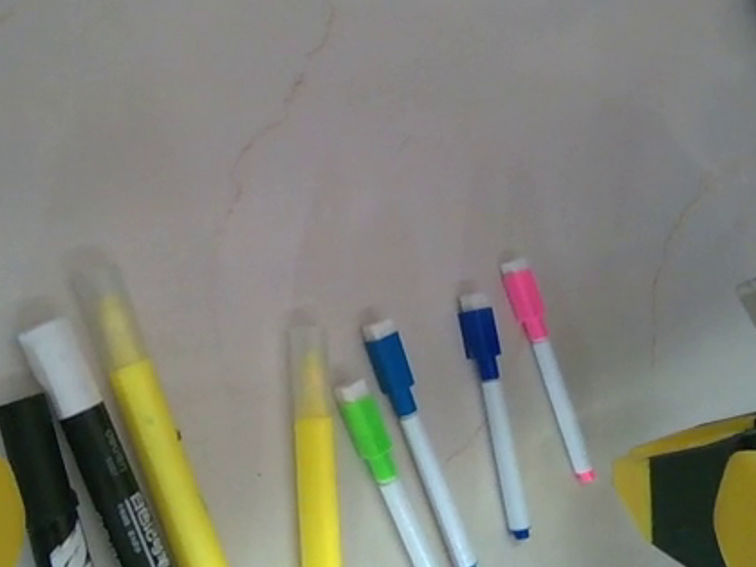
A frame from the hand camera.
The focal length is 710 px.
<question>Plotting raw top-origin pixel (x, y) centers on a standard y-up chart, which point sits nearer the chart's bottom, the pink cap seen at (522, 286) or the green cap seen at (358, 403)?
(a) the pink cap
(b) the green cap</question>
<answer>a</answer>
<question>Which side of the pink cap seen at (522, 286) do I put my fingers on to slide it farther from the gripper, right or left, in the camera view?
(a) left
(b) right</question>
<answer>a</answer>
<question>If someone viewed this photo upside down, would the pink cap seen at (522, 286) look lower than the green cap seen at (358, 403) to them?
(a) yes
(b) no</question>
<answer>a</answer>
<question>To group a napkin with the pink cap seen at (522, 286), which side of the photo, left or right, should it be placed on?
(a) right
(b) left</question>
<answer>a</answer>
